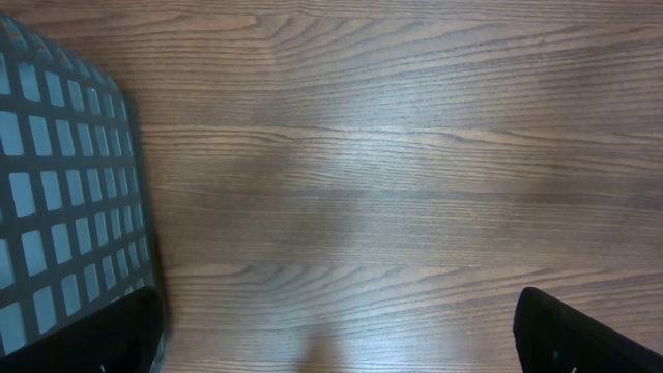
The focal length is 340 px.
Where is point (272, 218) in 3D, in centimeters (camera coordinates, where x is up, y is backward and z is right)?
(-3.6, -39.6, -7.1)

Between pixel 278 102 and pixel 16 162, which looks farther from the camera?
pixel 278 102

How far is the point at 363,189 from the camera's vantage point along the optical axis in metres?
0.393

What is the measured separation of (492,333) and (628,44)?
1.216 feet

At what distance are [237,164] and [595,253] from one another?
439mm

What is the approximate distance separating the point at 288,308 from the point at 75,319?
22.1 cm

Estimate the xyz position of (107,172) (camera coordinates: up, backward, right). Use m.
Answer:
(0.014, -0.297, -0.201)

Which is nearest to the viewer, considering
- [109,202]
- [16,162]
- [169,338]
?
[16,162]

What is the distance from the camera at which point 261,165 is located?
39.0cm

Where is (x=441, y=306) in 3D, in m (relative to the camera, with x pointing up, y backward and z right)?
(-0.143, -0.405, 0.131)

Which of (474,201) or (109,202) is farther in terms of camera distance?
(474,201)

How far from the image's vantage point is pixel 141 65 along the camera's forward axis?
0.380 meters

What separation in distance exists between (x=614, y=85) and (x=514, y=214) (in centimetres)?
18.6

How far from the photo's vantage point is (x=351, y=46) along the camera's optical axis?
0.378 metres

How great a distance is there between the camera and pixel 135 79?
1.250 ft

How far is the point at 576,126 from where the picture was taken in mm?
387

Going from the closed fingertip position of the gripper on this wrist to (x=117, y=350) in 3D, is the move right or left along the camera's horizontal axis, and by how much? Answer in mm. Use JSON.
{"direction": "left", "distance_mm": 48}

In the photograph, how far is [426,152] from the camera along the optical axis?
0.389 meters

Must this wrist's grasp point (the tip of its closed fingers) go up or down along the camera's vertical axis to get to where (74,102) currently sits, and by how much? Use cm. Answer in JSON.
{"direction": "up", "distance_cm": 10.1}

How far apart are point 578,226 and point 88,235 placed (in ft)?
1.648

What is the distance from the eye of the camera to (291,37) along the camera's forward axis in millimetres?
377

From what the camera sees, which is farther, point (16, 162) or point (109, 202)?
point (109, 202)

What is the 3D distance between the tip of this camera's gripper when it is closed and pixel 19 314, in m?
0.205

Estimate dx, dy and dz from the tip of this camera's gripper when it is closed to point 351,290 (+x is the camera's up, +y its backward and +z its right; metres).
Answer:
(-0.090, -0.308, 0.023)

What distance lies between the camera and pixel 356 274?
0.402m

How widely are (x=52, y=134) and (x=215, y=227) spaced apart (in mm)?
193

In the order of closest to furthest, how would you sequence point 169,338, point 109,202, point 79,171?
point 79,171 → point 109,202 → point 169,338
